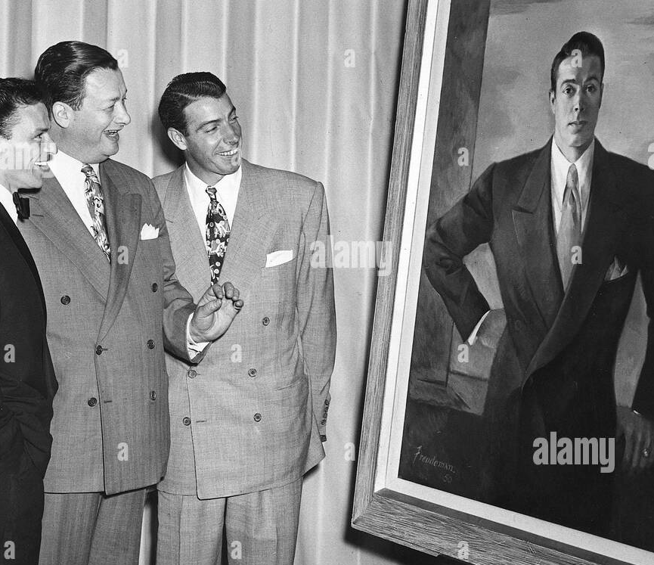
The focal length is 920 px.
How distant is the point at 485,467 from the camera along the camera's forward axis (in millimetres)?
1899

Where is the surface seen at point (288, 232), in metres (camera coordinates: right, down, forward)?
(-0.10, -0.13, 2.47)

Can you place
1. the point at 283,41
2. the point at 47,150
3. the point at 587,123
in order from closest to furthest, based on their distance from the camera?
the point at 587,123, the point at 47,150, the point at 283,41

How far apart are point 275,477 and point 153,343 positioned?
1.59 ft

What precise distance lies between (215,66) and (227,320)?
865 mm

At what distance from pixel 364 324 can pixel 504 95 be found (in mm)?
1121

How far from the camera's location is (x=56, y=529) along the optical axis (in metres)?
2.19

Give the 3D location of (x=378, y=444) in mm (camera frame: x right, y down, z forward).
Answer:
(117, 367, 2090)

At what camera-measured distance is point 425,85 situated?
2103 mm

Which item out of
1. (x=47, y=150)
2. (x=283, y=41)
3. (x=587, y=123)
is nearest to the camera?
(x=587, y=123)

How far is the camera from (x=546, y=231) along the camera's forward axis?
72.4 inches

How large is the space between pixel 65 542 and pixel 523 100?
145 centimetres

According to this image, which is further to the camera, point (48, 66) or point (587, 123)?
point (48, 66)

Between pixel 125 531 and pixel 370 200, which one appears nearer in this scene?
pixel 125 531

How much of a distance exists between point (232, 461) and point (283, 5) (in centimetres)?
135

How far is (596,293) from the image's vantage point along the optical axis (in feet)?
5.70

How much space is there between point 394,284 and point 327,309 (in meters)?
0.47

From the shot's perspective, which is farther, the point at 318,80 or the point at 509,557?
the point at 318,80

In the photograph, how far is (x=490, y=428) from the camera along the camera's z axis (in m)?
1.90

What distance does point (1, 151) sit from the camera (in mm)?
2059

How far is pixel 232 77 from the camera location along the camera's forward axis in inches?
110

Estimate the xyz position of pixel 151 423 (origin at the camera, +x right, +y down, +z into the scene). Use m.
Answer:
(-0.43, 0.35, 2.29)

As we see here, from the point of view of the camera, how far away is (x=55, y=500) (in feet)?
7.20
